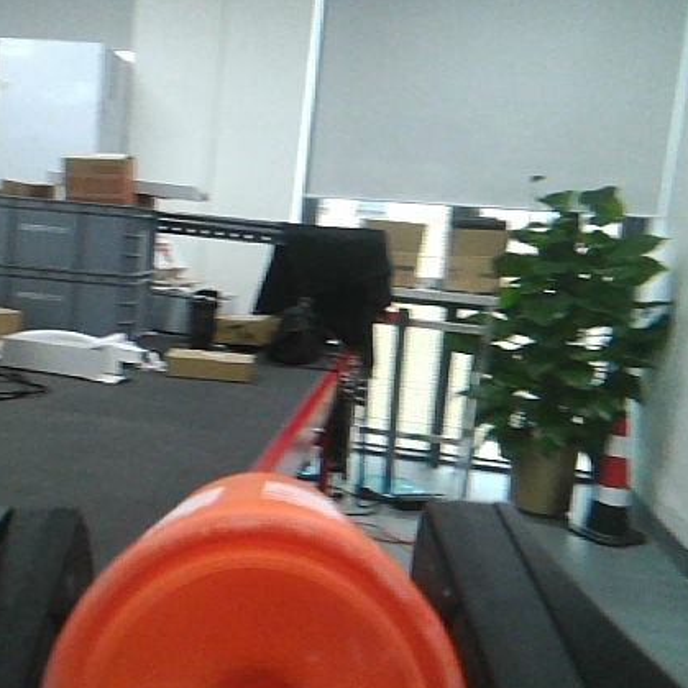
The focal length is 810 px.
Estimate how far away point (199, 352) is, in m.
2.163
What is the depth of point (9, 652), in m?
0.088
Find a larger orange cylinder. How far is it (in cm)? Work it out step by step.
Location: (258, 659)
Edge pixels: (74, 611), (434, 611)
Size in pixels = 434 − 74 = 360 px
Physical size ≈ 3.9 cm
Distance from the camera = focal length × physical size ÷ size in pixels = 810 × 3.9 ÷ 360 = 8.8 cm
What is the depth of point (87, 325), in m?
2.521
